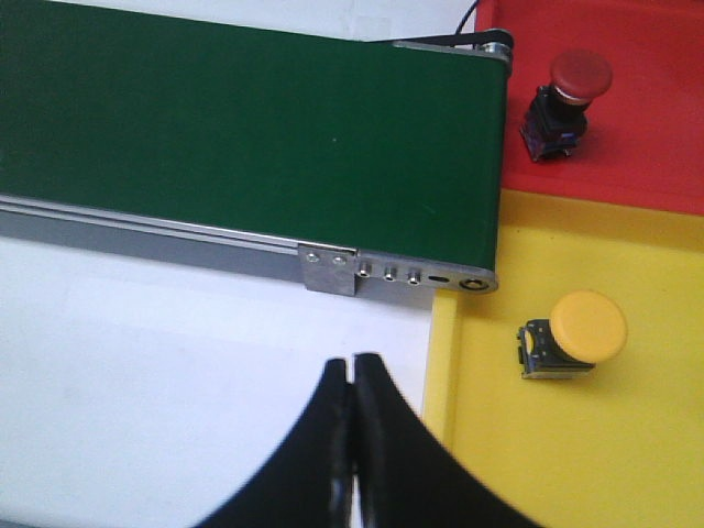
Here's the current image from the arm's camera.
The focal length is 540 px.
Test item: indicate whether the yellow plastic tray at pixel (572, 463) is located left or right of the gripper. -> For the yellow plastic tray at pixel (572, 463), it's right.
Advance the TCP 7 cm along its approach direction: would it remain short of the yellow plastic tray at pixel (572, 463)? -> Yes.
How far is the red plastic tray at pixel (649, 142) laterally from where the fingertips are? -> Approximately 221 mm to the right.
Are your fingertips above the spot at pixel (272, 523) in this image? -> Yes.
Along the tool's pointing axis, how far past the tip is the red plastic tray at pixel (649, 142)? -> 318 mm.
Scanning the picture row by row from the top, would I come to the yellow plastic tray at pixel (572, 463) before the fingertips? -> No.
